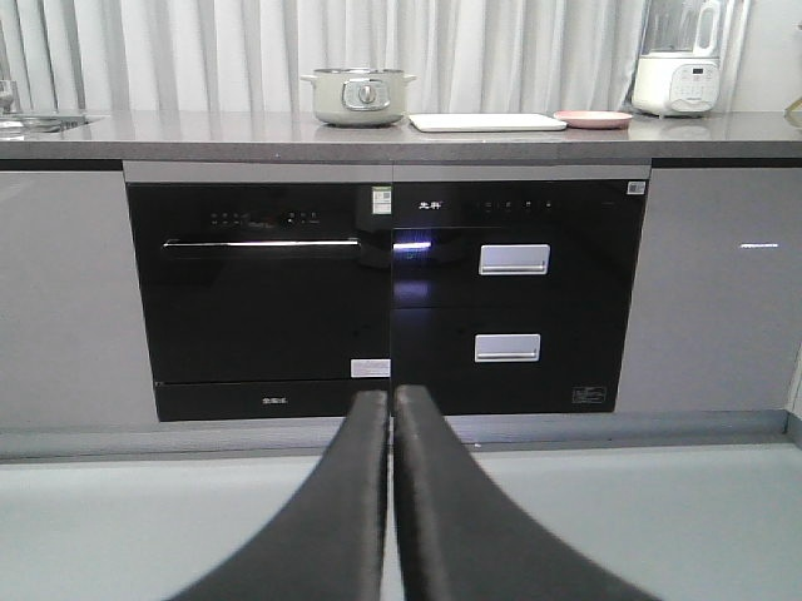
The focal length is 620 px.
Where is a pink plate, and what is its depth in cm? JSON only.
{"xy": [585, 119], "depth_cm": 156.6}
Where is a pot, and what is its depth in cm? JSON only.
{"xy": [352, 97], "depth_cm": 152.3}
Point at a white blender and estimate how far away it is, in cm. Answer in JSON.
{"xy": [678, 78], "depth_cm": 175.4}
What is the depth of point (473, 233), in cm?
145.4
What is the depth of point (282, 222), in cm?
141.6
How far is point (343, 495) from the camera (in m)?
0.080
